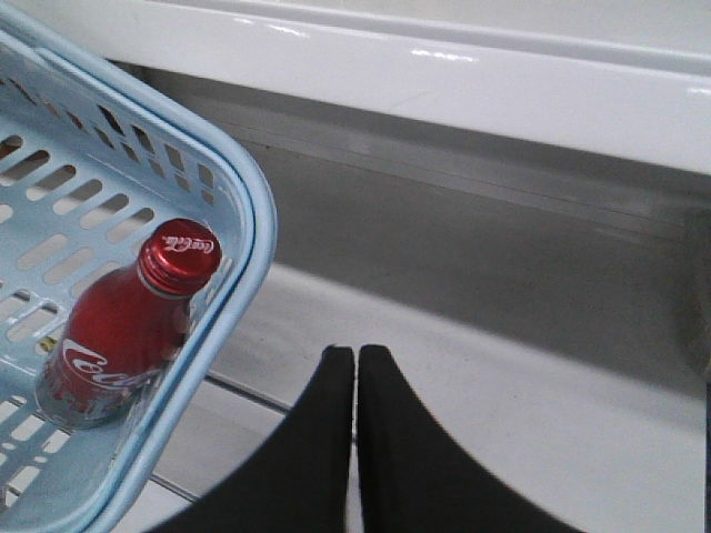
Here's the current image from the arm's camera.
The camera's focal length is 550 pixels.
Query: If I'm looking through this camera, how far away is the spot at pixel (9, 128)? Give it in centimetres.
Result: about 35.7 cm
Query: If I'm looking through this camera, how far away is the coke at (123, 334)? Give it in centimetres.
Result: about 23.7 cm
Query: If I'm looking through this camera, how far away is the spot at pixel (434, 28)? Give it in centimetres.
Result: about 19.9 cm
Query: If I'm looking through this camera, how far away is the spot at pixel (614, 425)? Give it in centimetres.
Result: about 40.1 cm
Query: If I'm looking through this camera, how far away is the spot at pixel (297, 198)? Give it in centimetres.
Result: about 64.4 cm
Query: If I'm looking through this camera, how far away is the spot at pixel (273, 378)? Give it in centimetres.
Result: about 44.2 cm
